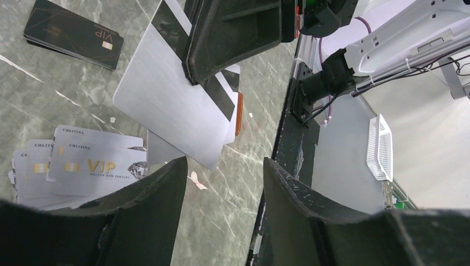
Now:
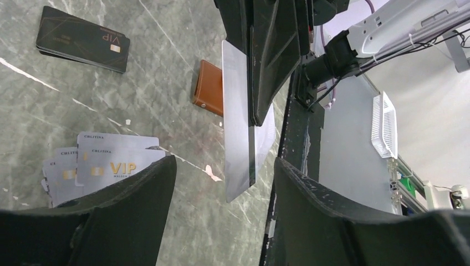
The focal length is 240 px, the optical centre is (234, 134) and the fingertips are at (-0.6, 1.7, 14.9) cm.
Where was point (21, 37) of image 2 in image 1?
[9, 25]
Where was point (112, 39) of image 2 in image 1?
[105, 36]
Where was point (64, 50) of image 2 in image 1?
[53, 41]
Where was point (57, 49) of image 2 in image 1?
[46, 40]
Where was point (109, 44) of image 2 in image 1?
[101, 41]
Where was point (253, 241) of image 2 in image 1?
[236, 256]
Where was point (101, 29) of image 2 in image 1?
[95, 26]
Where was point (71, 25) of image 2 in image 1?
[63, 18]
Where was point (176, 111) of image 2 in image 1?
[165, 114]
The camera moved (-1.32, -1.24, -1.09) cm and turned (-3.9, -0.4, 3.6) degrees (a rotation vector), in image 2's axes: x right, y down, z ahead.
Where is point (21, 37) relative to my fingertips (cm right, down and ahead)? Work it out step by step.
Same point in image 1: (9, 25)
Lens distortion: small
With the camera's turn undone = (9, 25) rotated by (3.9, 0.4, -3.6) degrees = (-2, 20)
Parallax in x = -2 - 21 = -23 px
Pixels from centre = -2 - 234 = -236 px
Depth = (focal length * move right - pixels from centre * move ahead) / parallax = (240 * (-1.32) - (-236) * (-1.09)) / (-23) = (-316.8 - 257.24) / (-23) = -574.04 / (-23) = 25.0 cm
Right of the camera ~ -22.4 cm
Down from the camera ~ -10.2 cm
Offset = (right, down, depth) - fingertips = (-22.4, -10.2, 25.0) - (-0.6, 1.7, 14.9) = (-21.8, -11.9, 10.1) cm
Would closing now pinch that exact spot? no
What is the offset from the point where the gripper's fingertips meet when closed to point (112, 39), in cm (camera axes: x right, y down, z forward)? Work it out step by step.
Same point in image 1: (105, 36)
Lens distortion: small
With the camera's turn undone = (105, 36) rotated by (3.9, 0.4, -3.6) degrees = (97, 25)
Parallax in x = 97 - 112 = -15 px
Pixels from centre = 97 - 234 = -137 px
Depth = (focal length * move right - pixels from centre * move ahead) / parallax = (240 * (-1.32) - (-137) * (-1.09)) / (-15) = (-316.8 - 149.33) / (-15) = -466.13 / (-15) = 31.1 cm
Right of the camera = (x - centre x) * depth / focal length = (112 - 234) * 31.1 / 240 = -15.8 cm
Down from the camera = (y - centre y) * depth / focal length = (39 - 134) * 31.1 / 240 = -12.3 cm
Offset = (right, down, depth) - fingertips = (-15.8, -12.3, 31.1) - (-0.6, 1.7, 14.9) = (-15.2, -14.0, 16.2) cm
Would closing now pinch that exact spot? no
